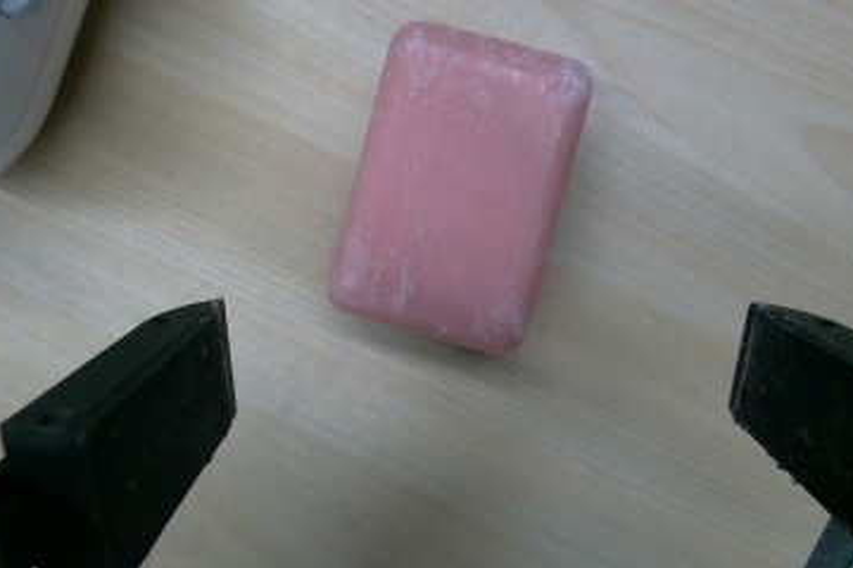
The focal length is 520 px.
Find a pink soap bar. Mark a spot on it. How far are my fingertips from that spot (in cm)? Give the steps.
Where the fingertips would meet: at (477, 314), depth ≈ 11.2 cm
Pink soap bar: at (481, 105), depth ≈ 12.5 cm
Forward = object depth − fingertip depth = 12.5 − 11.2 = 1.3 cm
Right of the fingertips ≈ 0.2 cm
Down from the fingertips ≈ -5.0 cm
Distance = √(forward² + right² + down²) = √(1.3² + 0.2² + (-5.0)²) = 5.2 cm
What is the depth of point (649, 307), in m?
0.154
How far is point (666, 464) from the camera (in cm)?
15.6
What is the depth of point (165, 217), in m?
0.161
